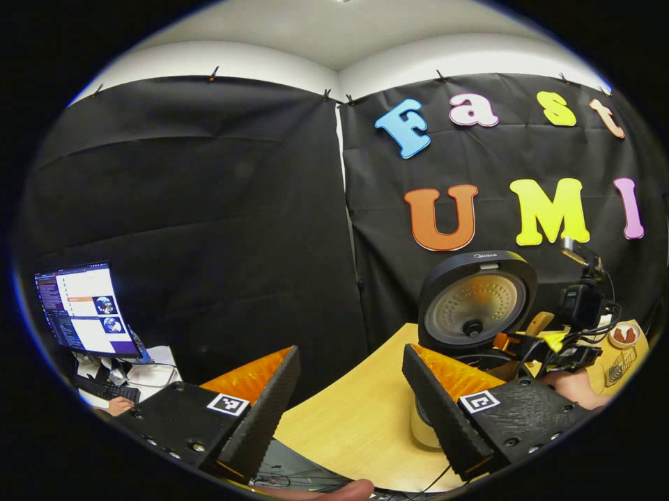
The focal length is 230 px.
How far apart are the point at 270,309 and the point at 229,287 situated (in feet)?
0.617

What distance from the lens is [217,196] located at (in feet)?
2.237

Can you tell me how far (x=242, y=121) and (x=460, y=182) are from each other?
920 millimetres

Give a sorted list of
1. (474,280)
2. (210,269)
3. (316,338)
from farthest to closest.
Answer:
(316,338) → (210,269) → (474,280)

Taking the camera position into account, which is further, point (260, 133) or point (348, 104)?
point (348, 104)

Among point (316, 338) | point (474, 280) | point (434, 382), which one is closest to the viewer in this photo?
point (434, 382)

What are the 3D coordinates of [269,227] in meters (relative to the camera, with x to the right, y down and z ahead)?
(-0.246, -0.096, 0.811)

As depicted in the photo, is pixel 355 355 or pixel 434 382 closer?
pixel 434 382

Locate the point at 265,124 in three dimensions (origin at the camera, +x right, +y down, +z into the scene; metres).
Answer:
(-0.303, -0.598, 0.766)

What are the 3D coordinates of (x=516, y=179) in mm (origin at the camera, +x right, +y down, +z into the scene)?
(674, -309, 592)

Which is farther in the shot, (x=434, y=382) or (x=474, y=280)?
(x=474, y=280)

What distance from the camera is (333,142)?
990mm

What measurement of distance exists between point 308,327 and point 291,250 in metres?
0.378

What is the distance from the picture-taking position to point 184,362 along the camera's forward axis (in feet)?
1.886

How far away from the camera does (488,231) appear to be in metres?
0.688

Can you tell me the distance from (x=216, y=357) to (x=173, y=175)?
2.432 ft

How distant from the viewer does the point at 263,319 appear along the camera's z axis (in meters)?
0.787

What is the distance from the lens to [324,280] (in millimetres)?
961

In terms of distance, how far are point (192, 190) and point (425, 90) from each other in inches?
44.39

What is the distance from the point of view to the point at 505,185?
24.57 inches

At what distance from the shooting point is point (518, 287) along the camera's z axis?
0.261 m

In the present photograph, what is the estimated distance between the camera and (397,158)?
898 millimetres
